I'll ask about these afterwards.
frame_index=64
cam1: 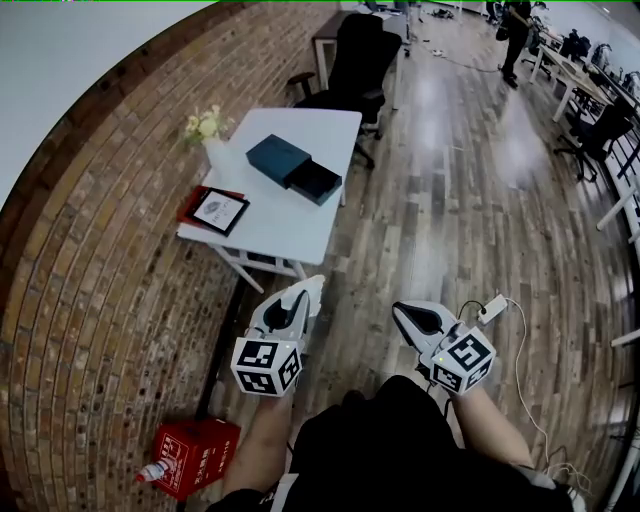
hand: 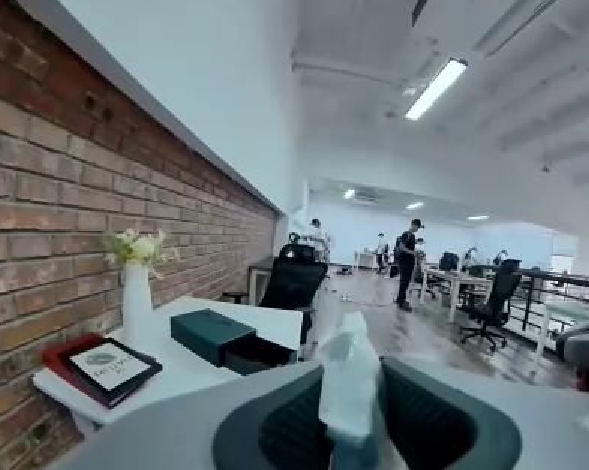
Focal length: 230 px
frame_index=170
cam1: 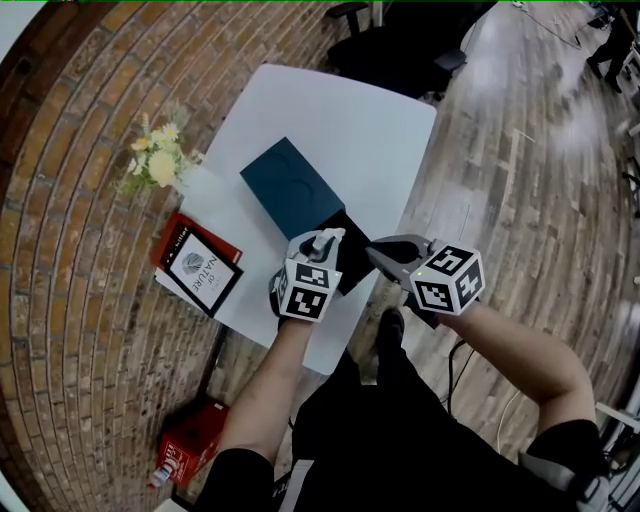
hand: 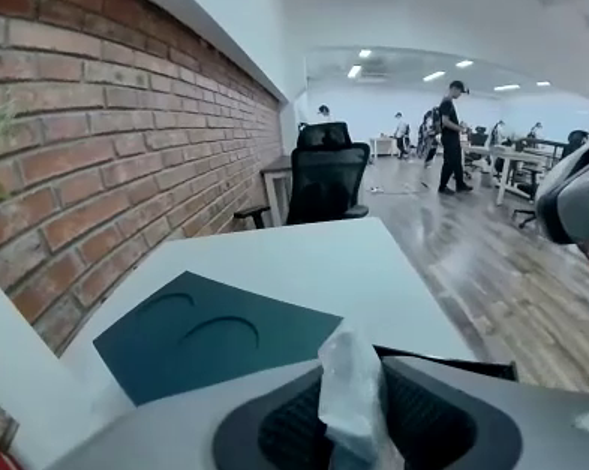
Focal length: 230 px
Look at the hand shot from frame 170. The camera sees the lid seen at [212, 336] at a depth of 0.2 meters.
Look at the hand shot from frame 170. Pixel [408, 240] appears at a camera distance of 1.9 meters.
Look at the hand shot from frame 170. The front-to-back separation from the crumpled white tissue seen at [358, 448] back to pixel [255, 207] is 1.2 meters.
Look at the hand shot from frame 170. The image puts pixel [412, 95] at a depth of 3.8 meters.
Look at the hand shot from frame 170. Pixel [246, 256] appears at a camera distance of 0.5 meters.
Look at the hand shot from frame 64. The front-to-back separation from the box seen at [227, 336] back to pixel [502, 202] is 2.5 meters.
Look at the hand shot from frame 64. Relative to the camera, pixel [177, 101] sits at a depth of 0.7 meters.
